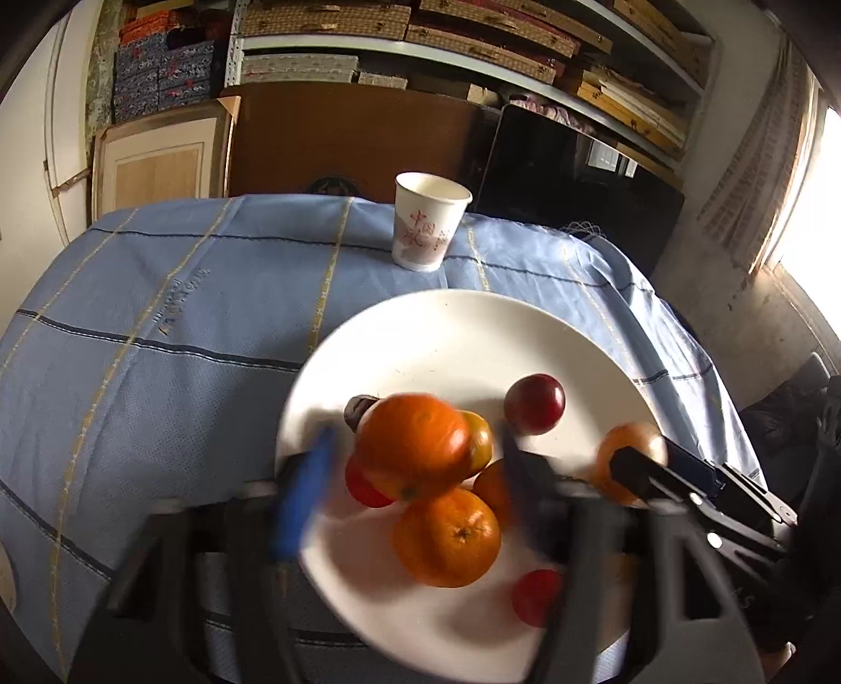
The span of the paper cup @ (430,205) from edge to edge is 59 mm.
